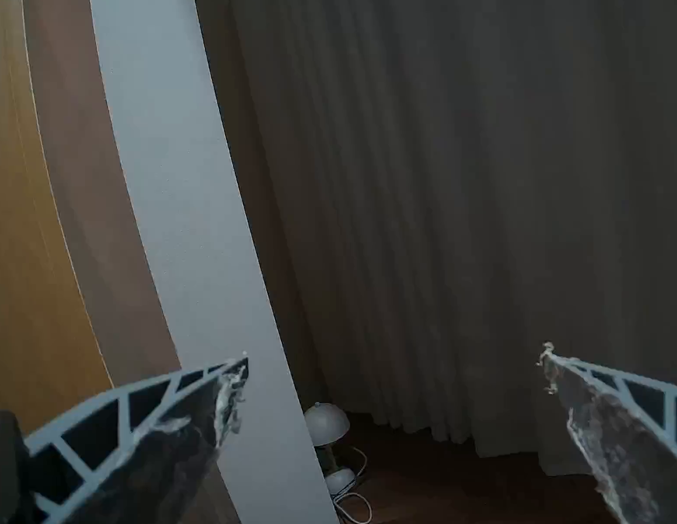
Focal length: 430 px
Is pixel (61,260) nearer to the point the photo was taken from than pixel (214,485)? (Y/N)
N

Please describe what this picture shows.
The picture shows a dimly lit room in which two worn gripper fingers frame a long, dark curtain, with a small white lamp and its cord on the floor beside a pale vertical surface.

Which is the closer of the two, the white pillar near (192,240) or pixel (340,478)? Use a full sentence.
Looking at the white pillar near (192,240) and pixel (340,478), the camera sits closer to the white pillar near (192,240).

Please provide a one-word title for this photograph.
Curtain

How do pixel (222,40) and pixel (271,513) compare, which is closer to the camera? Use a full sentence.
In the comparison between pixel (222,40) and pixel (271,513), the closer to the camera is pixel (271,513).

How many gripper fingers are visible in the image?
Two gripper fingers

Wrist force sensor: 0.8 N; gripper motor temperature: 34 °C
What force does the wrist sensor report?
0.8 N

